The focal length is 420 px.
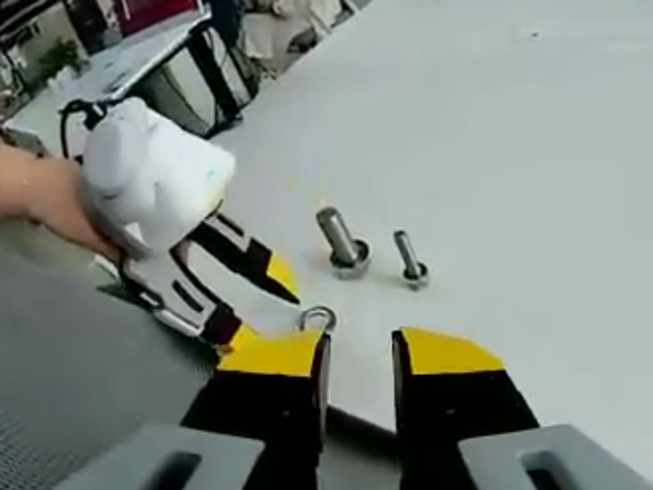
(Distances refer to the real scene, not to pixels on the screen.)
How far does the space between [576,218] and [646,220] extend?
0.208 ft

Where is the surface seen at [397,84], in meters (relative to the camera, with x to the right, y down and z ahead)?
(0.107, -0.238, 0.590)

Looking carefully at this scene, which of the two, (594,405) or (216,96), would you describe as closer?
(594,405)

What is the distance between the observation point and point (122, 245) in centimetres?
23.1

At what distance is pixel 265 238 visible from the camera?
45.7 cm

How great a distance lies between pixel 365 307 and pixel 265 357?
24.7 cm

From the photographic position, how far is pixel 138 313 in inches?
16.45

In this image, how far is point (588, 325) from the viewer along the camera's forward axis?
0.817ft

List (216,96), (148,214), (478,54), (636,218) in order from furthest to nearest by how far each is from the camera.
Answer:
1. (216,96)
2. (478,54)
3. (636,218)
4. (148,214)

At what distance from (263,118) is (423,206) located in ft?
1.273

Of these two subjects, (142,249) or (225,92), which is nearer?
(142,249)

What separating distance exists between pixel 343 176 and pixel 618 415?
37.6 centimetres

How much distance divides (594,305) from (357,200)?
26.2 centimetres

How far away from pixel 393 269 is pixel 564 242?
146mm

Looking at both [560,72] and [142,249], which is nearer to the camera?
[142,249]

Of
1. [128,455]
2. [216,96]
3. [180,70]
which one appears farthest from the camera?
[180,70]

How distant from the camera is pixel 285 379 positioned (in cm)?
9.4

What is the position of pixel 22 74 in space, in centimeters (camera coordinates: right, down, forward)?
(-322.2, -153.0, 327.7)

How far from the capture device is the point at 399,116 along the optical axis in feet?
1.725

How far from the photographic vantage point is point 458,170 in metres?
0.410

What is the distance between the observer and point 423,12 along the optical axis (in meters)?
0.783

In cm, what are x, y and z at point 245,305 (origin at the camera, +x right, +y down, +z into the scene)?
(-7.6, 6.0, 39.8)

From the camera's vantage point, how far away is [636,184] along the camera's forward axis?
0.299 m
